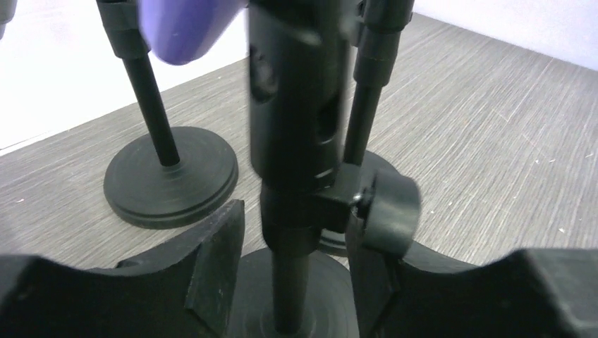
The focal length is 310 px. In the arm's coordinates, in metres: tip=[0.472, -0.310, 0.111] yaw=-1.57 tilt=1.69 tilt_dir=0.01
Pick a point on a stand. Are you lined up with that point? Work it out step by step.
Stand: at (171, 177)
Spot straight below the gripper: (292, 289)
Error right in the image ≈ -0.102 m
Error up in the image ≈ 0.082 m
Image right, in the arm's axes = (cos(yaw), sin(yaw)) = (cos(-1.57), sin(-1.57)) = (0.001, -1.000)
Image up, in the arm's axes = (-sin(yaw), cos(yaw)) = (1.000, 0.001)
Move = error right × image right + error up × image up = -0.102 × (0.001, -1.000) + 0.082 × (1.000, 0.001) = (0.082, 0.102) m
New position = tip + move = (0.472, -0.310) + (0.082, 0.102) = (0.554, -0.208) m
Length of the move = √(0.082² + 0.102²) = 0.131 m
Lined up (within 0.02 m)? 0.131 ≥ 0.02, so no
